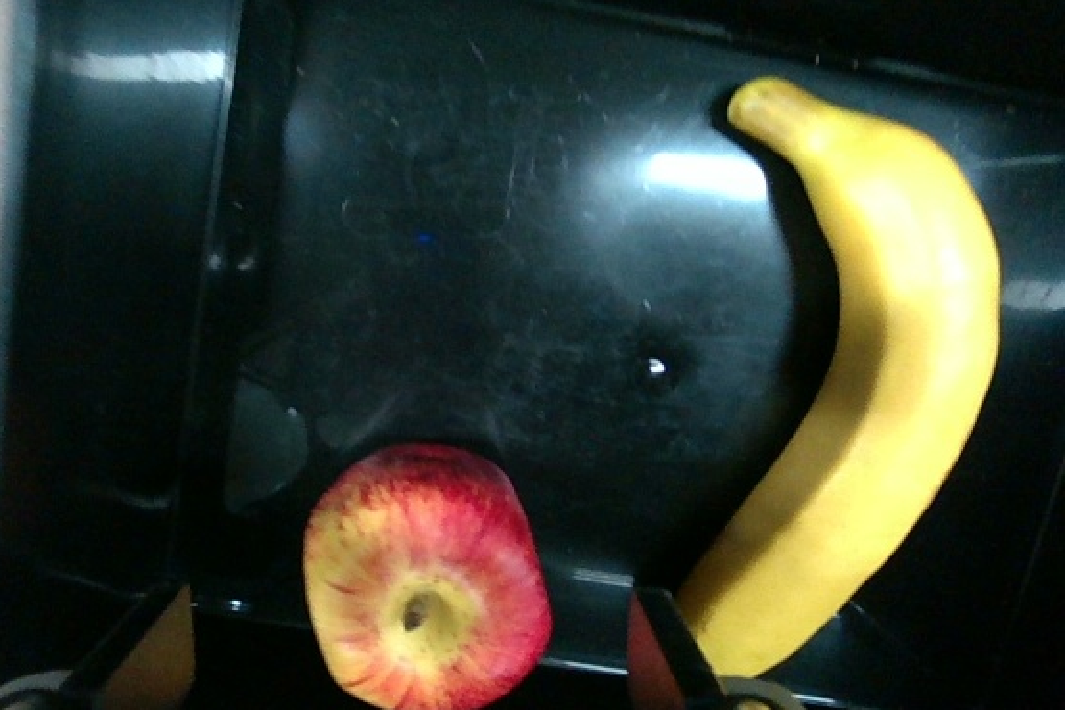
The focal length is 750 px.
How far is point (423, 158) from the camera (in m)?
0.234
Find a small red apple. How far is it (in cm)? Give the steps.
Pixel: (423, 582)
Endpoints: (308, 612), (534, 551)
Span in the image = √((534 − 308)² + (612 − 551)²) = 234 px
True span ≈ 6.0 cm
Depth = focal length × true span ÷ span in the image = 750 × 6.0 ÷ 234 = 19.2 cm
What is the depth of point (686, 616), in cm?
23.9
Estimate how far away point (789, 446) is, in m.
0.240
